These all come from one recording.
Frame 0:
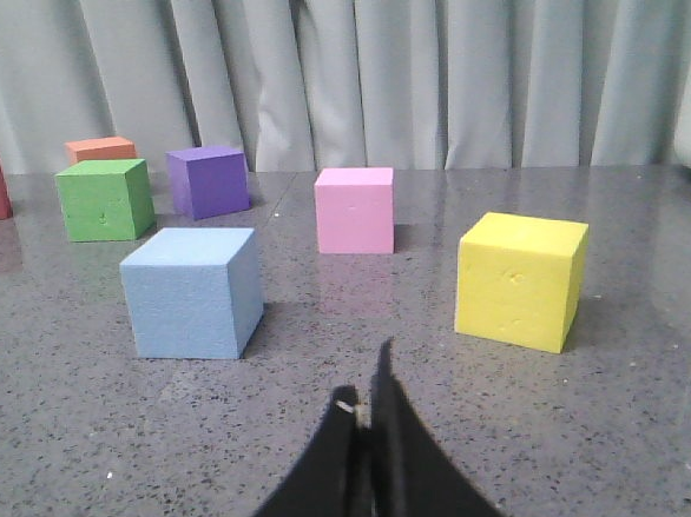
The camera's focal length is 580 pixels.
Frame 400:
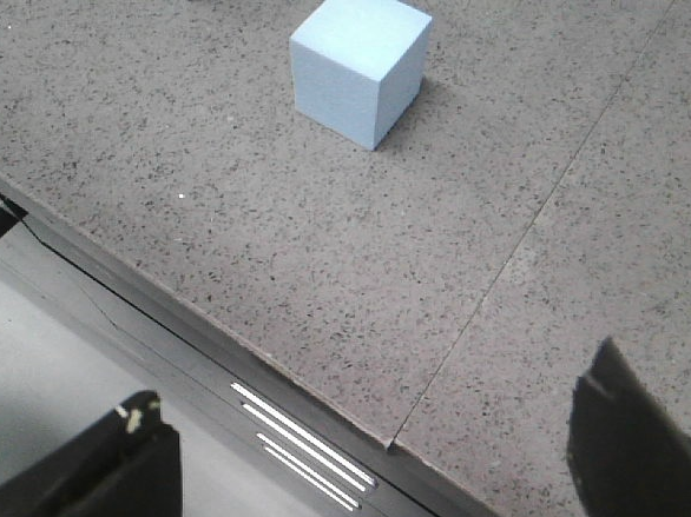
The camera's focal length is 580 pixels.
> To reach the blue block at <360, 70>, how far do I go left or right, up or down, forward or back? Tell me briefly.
4 mm left, 61 mm up and 230 mm forward.
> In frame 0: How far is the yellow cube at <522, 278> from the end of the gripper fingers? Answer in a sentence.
The yellow cube at <522, 278> is 223 mm away.
